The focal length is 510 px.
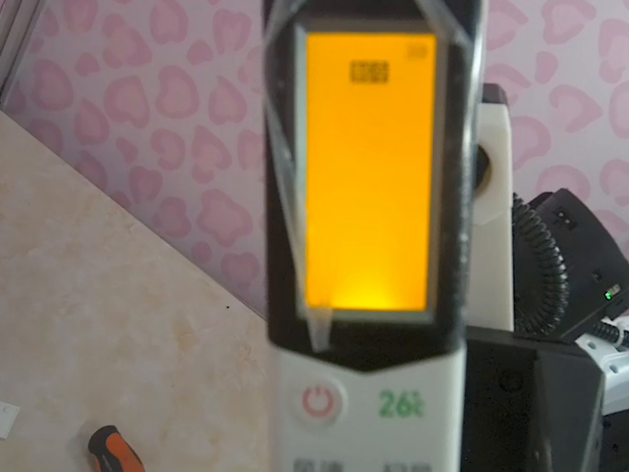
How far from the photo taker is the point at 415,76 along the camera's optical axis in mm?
59

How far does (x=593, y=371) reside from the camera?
5.56 inches

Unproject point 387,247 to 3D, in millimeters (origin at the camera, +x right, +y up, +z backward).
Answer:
(9, -1, -64)

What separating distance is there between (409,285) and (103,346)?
0.577 meters

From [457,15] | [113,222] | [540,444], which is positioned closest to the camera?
[457,15]

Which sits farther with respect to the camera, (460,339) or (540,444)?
(540,444)

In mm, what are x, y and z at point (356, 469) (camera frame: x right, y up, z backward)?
(6, -30, -71)

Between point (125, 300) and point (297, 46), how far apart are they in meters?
0.630

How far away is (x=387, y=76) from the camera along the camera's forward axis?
60 mm

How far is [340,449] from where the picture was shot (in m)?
0.070

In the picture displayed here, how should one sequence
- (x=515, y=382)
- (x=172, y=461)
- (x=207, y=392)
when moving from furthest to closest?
(x=207, y=392)
(x=172, y=461)
(x=515, y=382)

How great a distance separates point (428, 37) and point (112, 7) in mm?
786

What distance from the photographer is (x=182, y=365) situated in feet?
2.043

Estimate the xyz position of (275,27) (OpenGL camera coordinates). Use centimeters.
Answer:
(-0.4, 2.4, -6.1)

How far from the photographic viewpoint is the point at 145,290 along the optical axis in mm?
674

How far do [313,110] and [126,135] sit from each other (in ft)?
2.623

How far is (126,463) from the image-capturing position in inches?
18.63

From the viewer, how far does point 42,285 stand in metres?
0.591

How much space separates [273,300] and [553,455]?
0.094 meters

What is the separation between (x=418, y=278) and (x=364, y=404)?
18 millimetres

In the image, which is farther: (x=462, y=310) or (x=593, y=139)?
(x=593, y=139)

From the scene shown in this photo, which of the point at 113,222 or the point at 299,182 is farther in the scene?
the point at 113,222

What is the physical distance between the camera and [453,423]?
0.223ft
